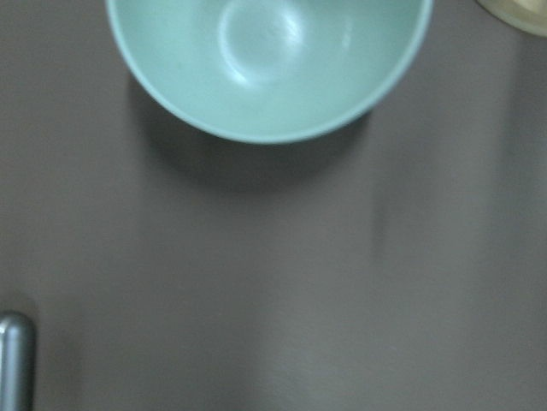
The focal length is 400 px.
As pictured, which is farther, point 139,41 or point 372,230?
point 372,230

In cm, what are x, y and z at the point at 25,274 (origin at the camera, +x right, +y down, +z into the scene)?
(-14.0, 3.9, 22.1)

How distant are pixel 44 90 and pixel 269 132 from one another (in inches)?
5.44

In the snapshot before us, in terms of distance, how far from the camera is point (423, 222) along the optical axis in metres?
0.223

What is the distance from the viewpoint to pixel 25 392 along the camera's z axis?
0.677ft

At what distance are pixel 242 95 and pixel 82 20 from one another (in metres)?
0.100

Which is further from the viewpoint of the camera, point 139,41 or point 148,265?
point 148,265

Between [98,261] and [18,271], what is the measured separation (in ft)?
0.148

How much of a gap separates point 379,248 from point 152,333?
0.137 m

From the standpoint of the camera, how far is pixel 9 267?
8.69 inches

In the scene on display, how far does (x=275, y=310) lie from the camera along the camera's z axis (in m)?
0.224

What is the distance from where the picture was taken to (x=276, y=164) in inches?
8.71

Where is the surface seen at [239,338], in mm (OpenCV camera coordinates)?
(-20, 76, 224)

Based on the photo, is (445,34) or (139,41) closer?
(139,41)

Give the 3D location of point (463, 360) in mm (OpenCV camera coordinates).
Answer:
(108, 89, 226)

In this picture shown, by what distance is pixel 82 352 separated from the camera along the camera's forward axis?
0.728ft

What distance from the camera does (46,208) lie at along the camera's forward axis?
22.1 cm

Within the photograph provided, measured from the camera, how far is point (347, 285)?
22.4cm

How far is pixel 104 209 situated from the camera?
0.221m

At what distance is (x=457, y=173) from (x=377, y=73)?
0.083 m

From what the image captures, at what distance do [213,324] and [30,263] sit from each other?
10.8cm
